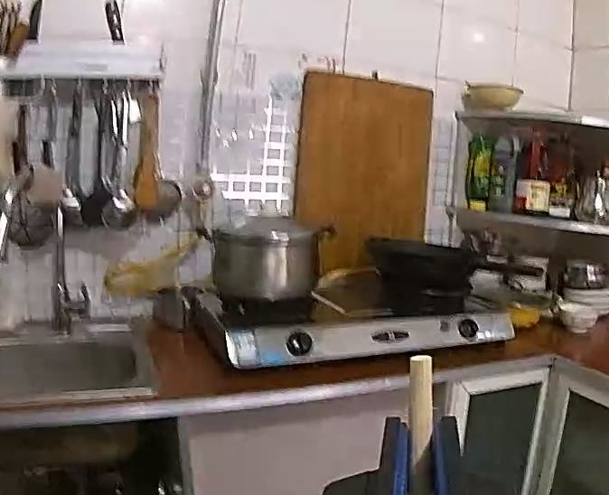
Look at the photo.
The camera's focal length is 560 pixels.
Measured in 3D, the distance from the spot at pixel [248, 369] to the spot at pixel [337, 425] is 8.8 inches.
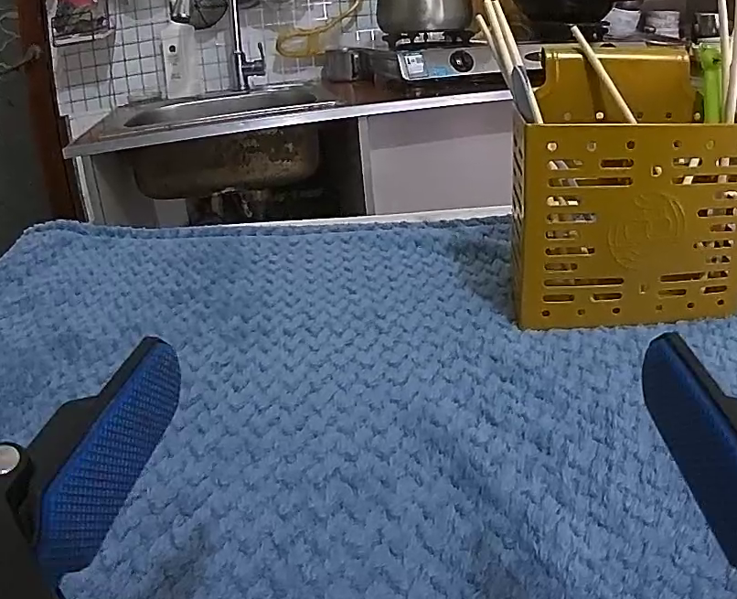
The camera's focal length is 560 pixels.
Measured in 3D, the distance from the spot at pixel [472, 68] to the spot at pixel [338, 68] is 18.9 inches.
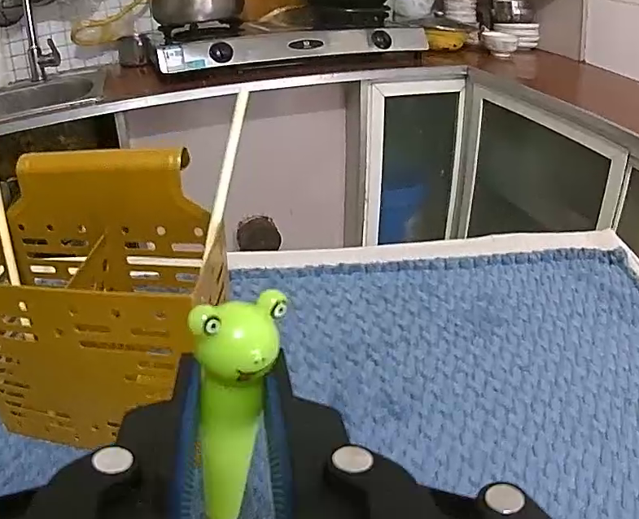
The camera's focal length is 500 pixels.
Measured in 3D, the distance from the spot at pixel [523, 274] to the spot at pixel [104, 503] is 17.4 inches.
